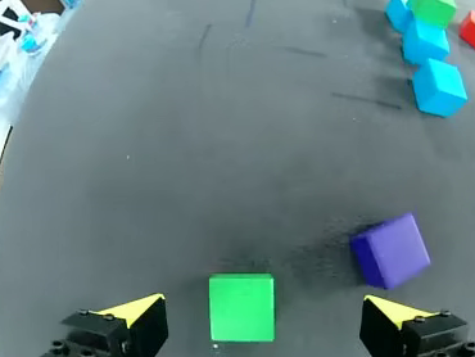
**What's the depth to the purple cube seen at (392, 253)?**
around 122 mm

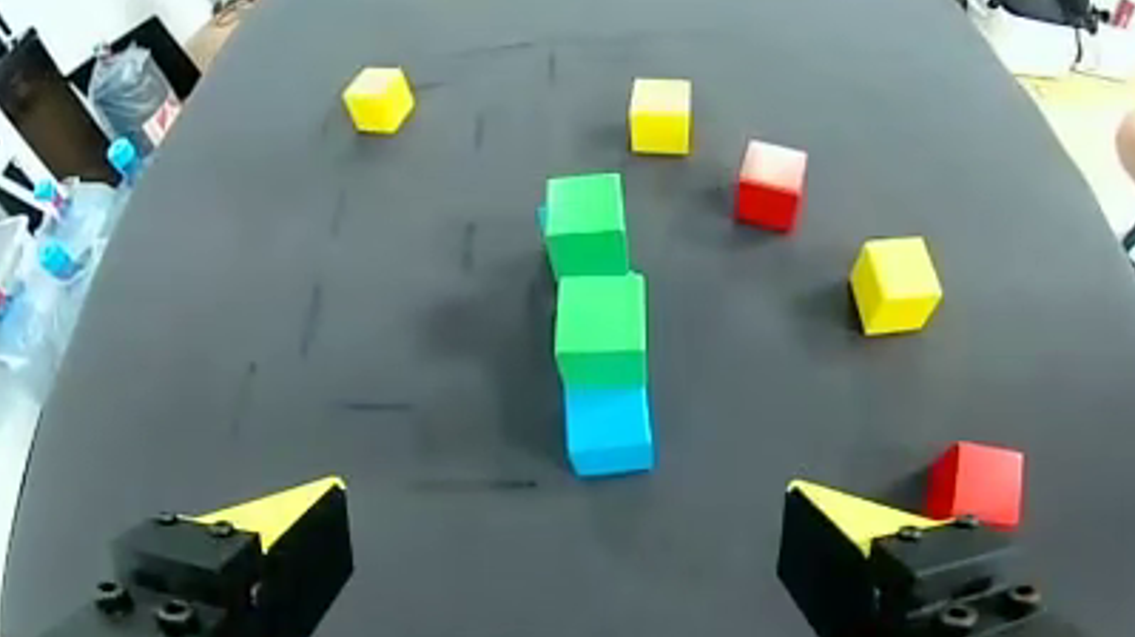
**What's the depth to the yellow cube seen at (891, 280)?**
around 221 mm

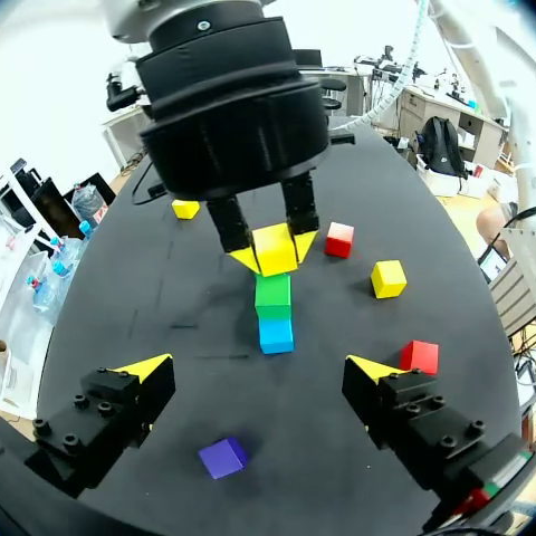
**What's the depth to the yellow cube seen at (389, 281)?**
around 217 mm

